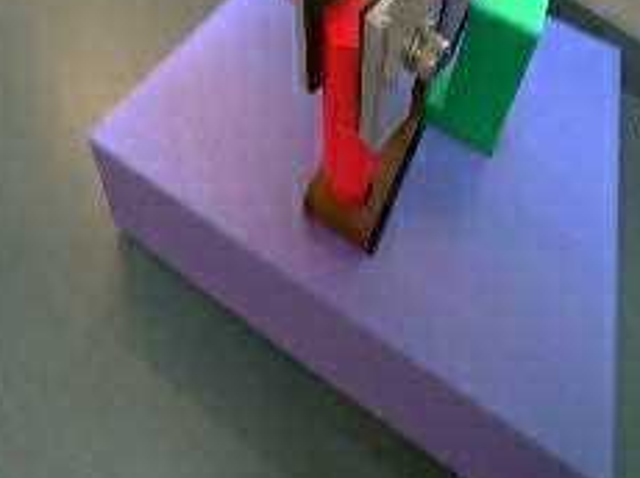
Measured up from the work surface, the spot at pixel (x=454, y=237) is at 5 centimetres.
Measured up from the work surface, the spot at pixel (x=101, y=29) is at 0 centimetres.
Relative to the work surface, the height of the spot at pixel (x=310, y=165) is 5 centimetres.
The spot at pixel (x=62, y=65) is 0 centimetres above the work surface.
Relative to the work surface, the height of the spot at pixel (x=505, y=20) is 11 centimetres.
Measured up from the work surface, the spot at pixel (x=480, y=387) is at 5 centimetres.
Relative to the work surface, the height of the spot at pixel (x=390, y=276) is 5 centimetres.
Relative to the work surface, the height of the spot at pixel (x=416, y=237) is 5 centimetres.
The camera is 20 centimetres above the work surface.
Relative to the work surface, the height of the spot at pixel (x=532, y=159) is 5 centimetres.
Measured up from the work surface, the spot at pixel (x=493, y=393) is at 5 centimetres.
